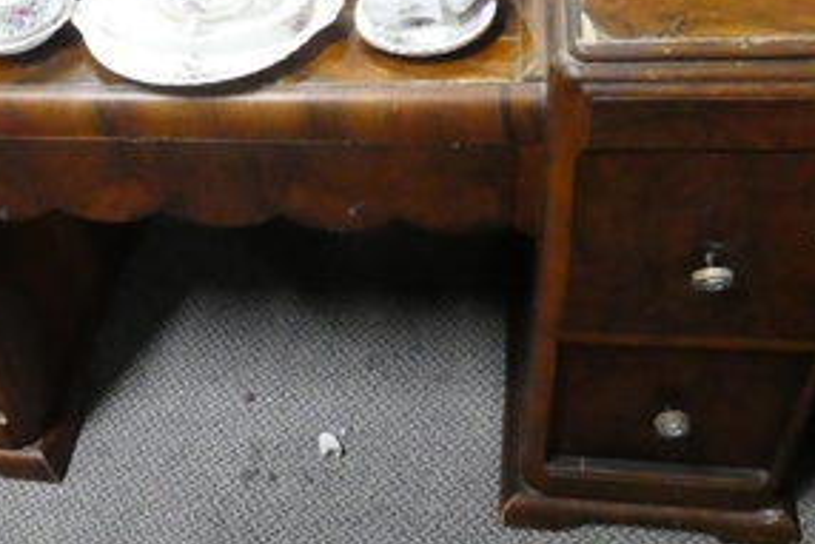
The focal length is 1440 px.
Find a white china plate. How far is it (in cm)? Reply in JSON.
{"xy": [198, 49], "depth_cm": 168.1}
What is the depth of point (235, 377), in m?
2.390
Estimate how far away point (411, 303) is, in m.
2.464
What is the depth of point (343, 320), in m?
2.451
